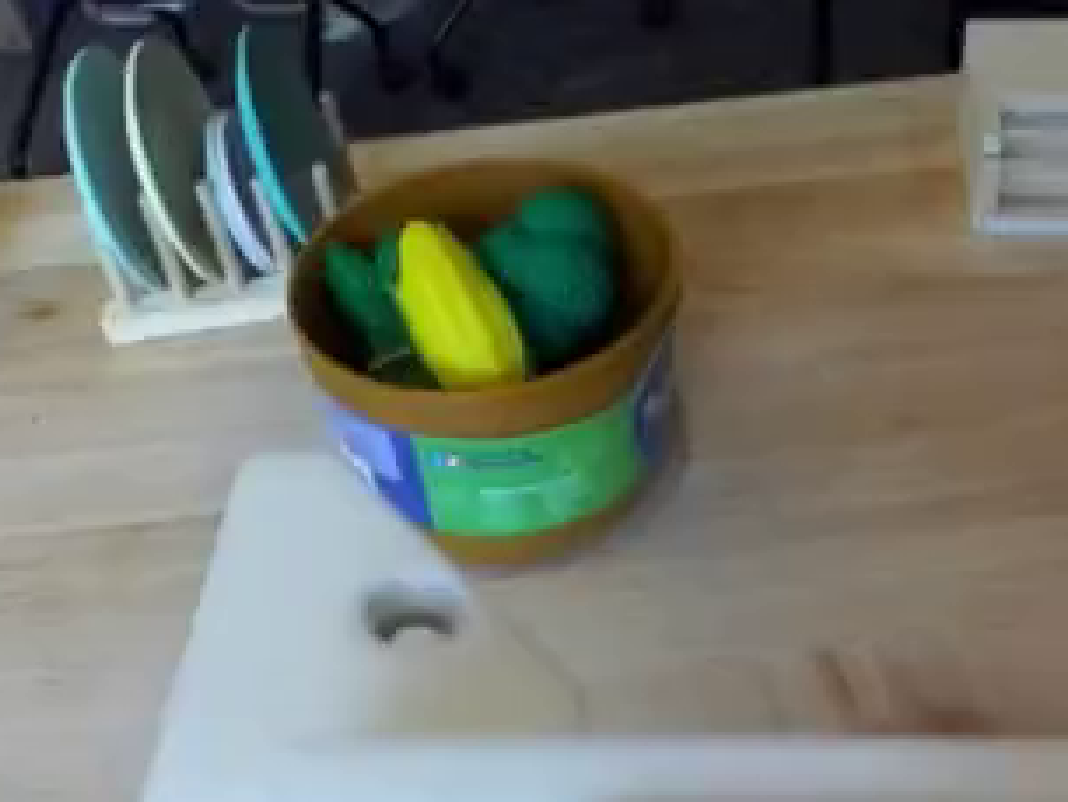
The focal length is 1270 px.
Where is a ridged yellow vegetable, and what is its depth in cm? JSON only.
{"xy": [456, 313], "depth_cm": 43.2}
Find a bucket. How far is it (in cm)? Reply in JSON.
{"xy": [509, 464], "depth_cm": 42.0}
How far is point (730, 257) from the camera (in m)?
0.60
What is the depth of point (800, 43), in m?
2.55
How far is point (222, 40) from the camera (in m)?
2.78
